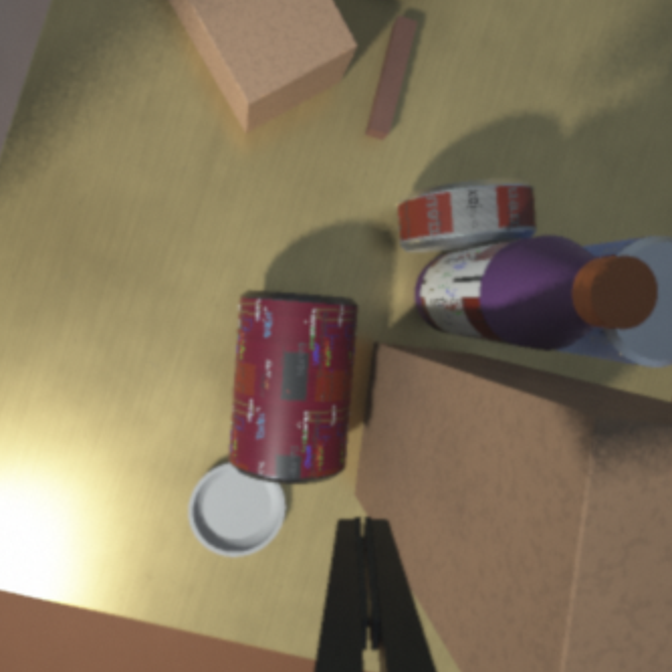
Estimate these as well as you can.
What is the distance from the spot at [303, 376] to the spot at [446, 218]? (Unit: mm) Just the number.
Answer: 123
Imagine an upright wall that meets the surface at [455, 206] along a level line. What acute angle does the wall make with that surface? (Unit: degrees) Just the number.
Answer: 60
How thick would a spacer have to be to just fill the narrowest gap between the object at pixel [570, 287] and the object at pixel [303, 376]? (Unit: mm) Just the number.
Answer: 50
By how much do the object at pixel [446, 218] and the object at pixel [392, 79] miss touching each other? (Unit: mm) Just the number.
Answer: 46
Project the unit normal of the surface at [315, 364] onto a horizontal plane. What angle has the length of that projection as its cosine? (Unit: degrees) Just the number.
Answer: 77
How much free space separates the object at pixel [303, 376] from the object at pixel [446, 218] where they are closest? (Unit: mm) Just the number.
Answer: 47
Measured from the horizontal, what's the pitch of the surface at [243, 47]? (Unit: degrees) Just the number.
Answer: 0
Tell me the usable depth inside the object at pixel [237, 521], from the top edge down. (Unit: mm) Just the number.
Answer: 7
